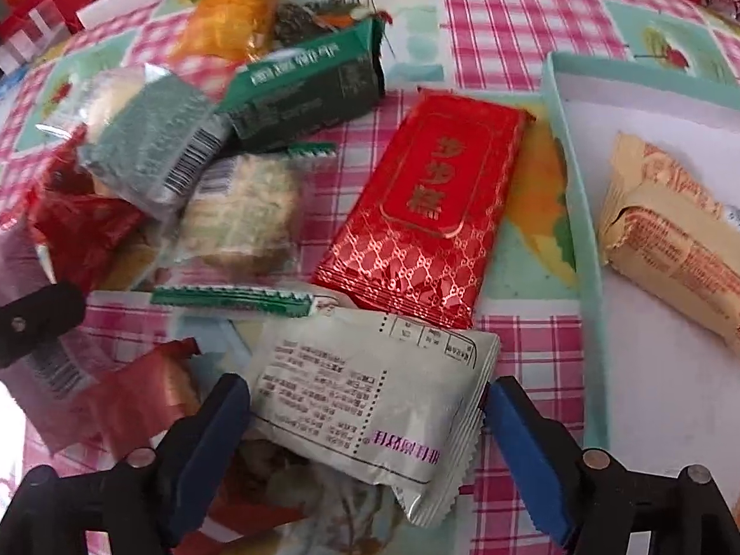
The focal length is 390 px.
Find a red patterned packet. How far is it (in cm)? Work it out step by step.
Pixel: (434, 206)
Edges: (365, 185), (498, 225)
Size in the image = sqrt((498 - 365)^2 + (225 - 185)^2) = 139 px
True size: about 5.4 cm
Distance from the camera = focal length * true size / size in the image = 390 * 5.4 / 139 = 15.2 cm
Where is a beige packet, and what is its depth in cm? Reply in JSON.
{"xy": [687, 245], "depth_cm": 9.5}
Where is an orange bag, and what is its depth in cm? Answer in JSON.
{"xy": [229, 11], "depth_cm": 18.2}
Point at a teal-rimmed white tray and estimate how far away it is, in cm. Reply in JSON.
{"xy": [567, 131], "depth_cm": 13.0}
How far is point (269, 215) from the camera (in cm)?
14.0
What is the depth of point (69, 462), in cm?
13.0
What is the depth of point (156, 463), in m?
0.069
